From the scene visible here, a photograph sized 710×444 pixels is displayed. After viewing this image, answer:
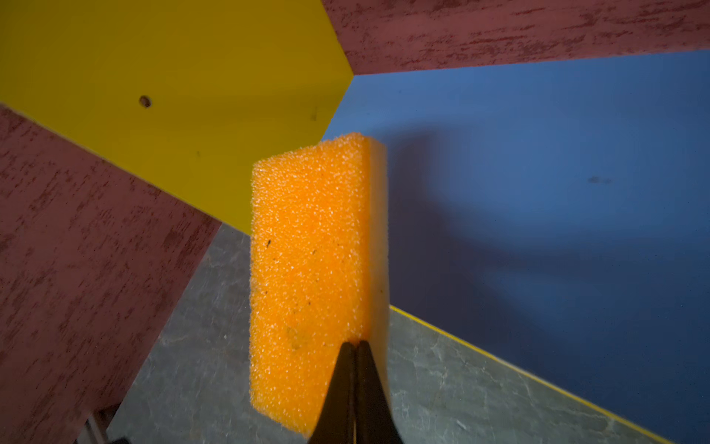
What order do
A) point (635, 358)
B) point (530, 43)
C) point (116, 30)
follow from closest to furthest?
point (635, 358) → point (116, 30) → point (530, 43)

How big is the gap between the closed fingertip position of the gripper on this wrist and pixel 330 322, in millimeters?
13

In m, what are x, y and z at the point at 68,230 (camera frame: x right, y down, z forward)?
(-0.435, 0.022, 0.385)

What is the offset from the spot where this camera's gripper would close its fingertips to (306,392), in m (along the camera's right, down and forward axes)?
(-0.017, 0.017, 0.007)

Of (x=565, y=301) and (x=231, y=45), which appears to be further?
(x=231, y=45)

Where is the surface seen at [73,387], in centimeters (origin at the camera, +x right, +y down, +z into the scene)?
(-47.0, 27.3, 42.2)

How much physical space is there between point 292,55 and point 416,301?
21.0cm

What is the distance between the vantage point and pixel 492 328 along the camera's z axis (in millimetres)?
134

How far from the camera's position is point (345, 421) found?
0.199ft

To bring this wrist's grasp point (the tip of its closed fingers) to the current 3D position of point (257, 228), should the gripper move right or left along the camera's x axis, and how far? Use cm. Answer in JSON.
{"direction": "left", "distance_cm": 4.6}

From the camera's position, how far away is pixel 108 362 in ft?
1.500

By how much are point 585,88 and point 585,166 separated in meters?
0.060

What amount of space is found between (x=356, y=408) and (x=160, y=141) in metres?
0.171

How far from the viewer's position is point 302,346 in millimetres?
104

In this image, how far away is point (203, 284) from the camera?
0.465m

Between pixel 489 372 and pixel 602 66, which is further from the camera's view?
pixel 489 372

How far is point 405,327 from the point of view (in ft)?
0.949

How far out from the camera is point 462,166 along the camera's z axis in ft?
0.598

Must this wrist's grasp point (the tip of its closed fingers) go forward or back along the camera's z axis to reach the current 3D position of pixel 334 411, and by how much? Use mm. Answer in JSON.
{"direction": "back", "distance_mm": 31}

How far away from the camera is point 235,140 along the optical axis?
7.52 inches

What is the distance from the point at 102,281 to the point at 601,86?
2.212 ft

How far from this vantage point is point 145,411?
1.314 feet

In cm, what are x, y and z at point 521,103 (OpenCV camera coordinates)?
(12.6, -7.7, 18.4)

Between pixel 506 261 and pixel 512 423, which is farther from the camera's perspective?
pixel 512 423

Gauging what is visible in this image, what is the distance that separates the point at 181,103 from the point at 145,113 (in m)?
0.021

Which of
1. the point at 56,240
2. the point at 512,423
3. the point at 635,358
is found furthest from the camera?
the point at 56,240

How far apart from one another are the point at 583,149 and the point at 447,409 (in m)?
0.238
